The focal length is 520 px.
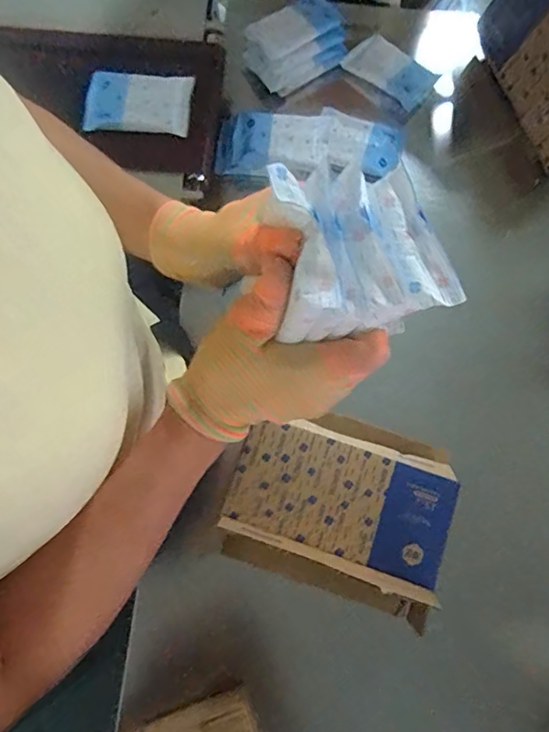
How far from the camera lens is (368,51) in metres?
0.777

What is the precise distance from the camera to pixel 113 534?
31.4 centimetres

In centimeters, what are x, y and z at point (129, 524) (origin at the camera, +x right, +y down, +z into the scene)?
(-8.9, 9.6, 31.7)

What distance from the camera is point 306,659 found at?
828 millimetres

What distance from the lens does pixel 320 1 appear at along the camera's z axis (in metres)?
0.764

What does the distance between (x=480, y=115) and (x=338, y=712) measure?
953 millimetres

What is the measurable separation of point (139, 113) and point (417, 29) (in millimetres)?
479

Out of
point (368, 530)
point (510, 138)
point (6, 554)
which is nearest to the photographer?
point (6, 554)

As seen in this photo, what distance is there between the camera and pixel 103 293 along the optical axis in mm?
261

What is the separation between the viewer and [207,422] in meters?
0.318

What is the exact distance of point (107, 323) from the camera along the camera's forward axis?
0.843 ft

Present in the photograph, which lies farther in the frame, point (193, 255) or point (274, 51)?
point (274, 51)

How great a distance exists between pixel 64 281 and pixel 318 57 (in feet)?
2.250

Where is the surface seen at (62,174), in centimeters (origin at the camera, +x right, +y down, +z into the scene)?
(-10.6, -9.6, 26.2)

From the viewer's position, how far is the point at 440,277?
26.7 cm

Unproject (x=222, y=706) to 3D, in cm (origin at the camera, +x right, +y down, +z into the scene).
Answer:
(-5.7, 37.4, 57.2)

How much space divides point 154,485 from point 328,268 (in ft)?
0.568

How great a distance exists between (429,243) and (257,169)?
1.652 feet

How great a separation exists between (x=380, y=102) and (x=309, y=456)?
1.788 feet

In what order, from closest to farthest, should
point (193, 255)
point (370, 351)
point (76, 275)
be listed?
point (76, 275)
point (370, 351)
point (193, 255)

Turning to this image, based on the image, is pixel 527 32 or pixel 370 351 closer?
pixel 370 351

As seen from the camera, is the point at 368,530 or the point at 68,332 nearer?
the point at 68,332

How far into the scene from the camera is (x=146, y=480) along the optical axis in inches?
12.68
